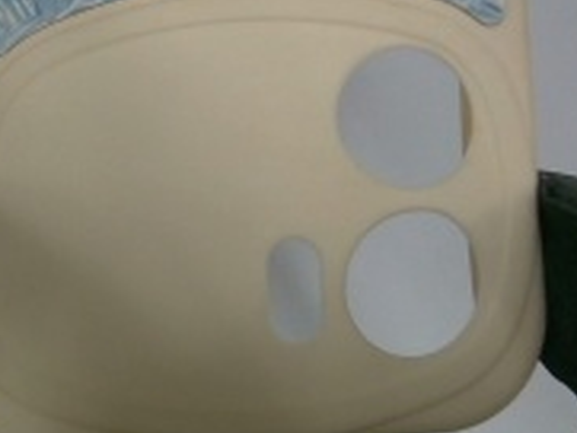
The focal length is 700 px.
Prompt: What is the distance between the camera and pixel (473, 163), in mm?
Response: Its depth is about 85 mm.

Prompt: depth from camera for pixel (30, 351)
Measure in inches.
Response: Estimated at 3.2 in.

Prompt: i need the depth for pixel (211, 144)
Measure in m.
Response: That's 0.081 m.

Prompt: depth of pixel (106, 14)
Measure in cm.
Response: The camera is 8.1 cm from pixel (106, 14).

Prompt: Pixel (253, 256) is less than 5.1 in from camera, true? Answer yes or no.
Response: yes

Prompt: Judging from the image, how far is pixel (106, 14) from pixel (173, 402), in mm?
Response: Somewhere around 47 mm.

